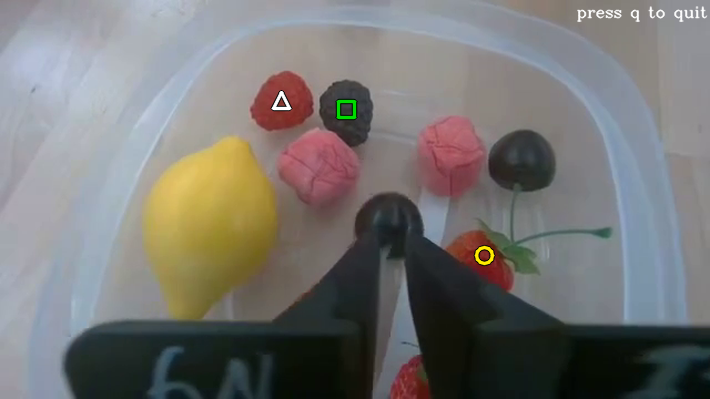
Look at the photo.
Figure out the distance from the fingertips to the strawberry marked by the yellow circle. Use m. 0.039 meters
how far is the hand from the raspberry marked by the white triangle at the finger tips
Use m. 0.084 meters
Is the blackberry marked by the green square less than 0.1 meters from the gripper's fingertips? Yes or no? yes
